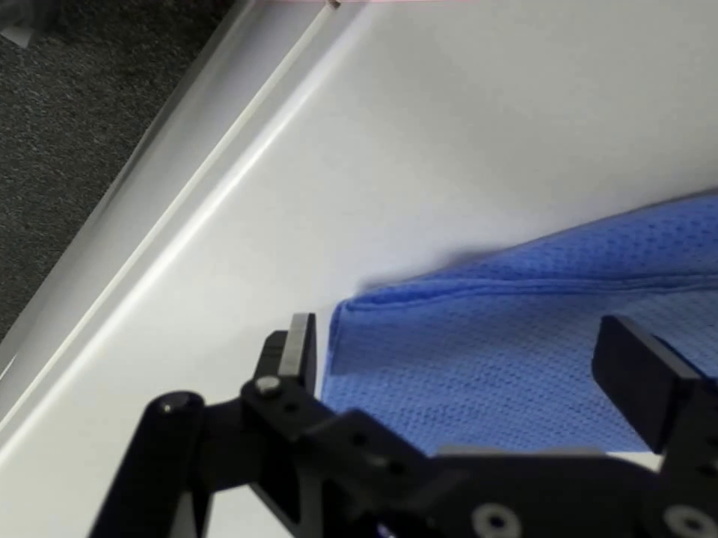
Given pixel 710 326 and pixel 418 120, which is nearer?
pixel 418 120

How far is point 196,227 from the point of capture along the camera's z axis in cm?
17.0

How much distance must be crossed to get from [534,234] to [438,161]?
0.151 feet

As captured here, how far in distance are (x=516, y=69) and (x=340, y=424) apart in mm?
108

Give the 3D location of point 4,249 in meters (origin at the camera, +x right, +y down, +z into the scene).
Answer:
(-0.753, -0.041, 1.169)

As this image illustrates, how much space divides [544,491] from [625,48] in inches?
4.89

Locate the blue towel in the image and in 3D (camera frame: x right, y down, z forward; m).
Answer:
(479,366), at (0.043, 0.035, 0.195)

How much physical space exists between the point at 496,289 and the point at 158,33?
37.46 inches

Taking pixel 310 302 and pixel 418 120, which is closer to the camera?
pixel 418 120

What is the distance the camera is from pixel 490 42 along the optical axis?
0.476 ft

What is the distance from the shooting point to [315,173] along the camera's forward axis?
162 millimetres

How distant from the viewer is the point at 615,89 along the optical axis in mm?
157

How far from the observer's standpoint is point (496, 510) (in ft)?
0.244

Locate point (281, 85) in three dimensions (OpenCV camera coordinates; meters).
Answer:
(-0.023, -0.054, 0.160)

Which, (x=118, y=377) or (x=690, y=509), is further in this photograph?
(x=118, y=377)

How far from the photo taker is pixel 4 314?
1.270 meters

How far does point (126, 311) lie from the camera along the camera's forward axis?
18.6 cm

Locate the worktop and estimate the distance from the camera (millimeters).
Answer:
(517, 112), 158 millimeters

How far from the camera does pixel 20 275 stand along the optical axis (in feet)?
3.968
